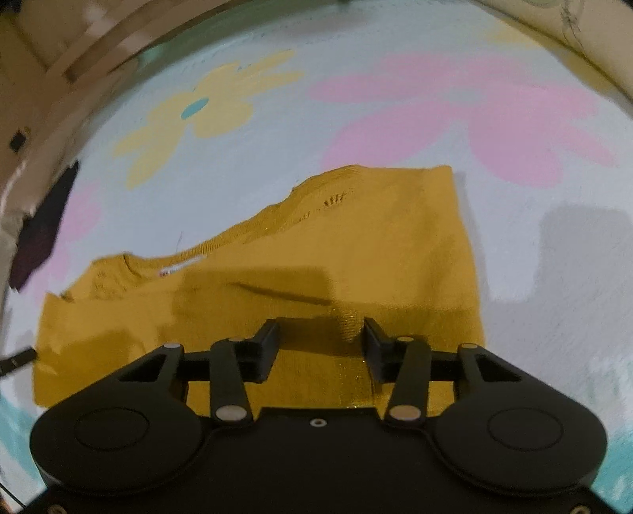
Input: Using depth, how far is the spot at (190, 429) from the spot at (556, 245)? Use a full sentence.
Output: The distance from the spot at (190, 429) to the spot at (556, 245) is 17.8 cm.
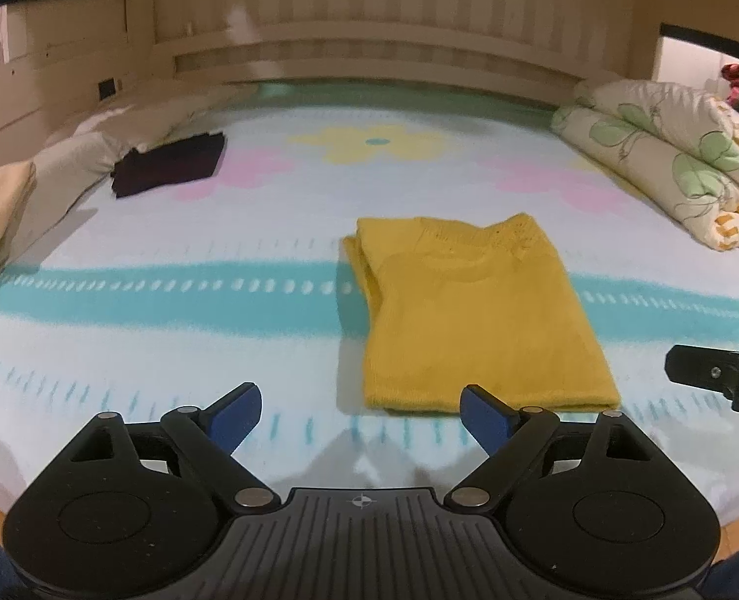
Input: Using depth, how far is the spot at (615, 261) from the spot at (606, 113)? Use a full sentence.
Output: The distance from the spot at (615, 261) to the spot at (606, 113) is 59.4 cm.
